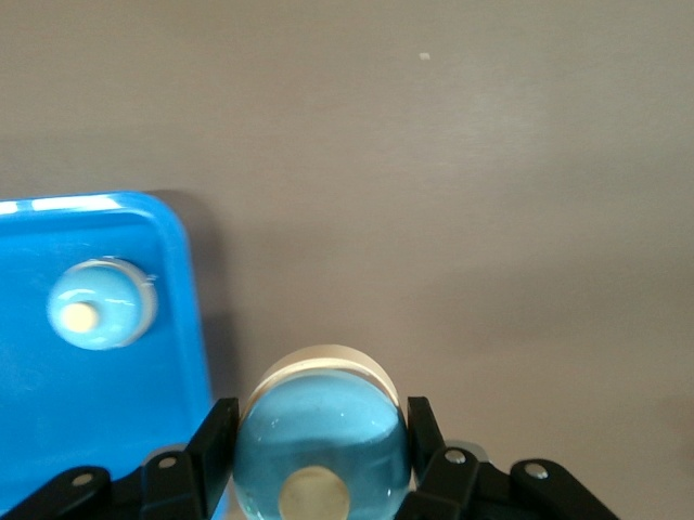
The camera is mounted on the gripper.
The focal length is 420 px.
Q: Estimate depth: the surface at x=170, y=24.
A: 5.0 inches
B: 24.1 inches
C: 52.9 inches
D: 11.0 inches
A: D
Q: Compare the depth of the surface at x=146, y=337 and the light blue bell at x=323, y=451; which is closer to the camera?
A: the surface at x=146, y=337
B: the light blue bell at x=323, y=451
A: B
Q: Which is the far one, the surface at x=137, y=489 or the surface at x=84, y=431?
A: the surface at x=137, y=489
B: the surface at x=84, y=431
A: B
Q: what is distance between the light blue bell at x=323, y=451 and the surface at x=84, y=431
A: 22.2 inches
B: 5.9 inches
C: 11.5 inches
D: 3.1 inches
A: C
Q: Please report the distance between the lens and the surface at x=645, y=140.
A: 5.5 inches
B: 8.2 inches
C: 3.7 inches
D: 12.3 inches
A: D
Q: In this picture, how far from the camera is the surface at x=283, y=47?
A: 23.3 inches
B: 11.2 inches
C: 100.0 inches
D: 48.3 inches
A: B
